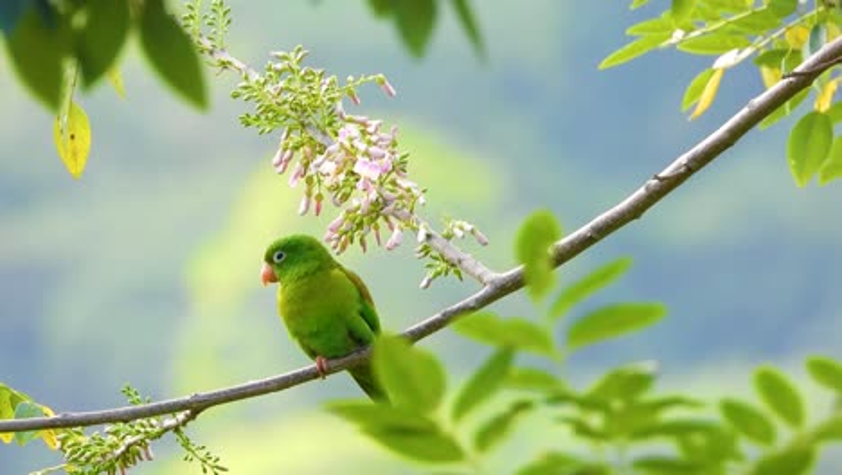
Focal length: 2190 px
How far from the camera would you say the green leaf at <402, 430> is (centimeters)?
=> About 93.5 centimeters.
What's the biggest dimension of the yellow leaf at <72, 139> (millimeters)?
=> About 46 millimeters.
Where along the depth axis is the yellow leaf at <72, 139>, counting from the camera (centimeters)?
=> About 131.6 centimeters.
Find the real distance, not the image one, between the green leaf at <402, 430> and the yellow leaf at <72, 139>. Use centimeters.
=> About 45.4 centimeters.
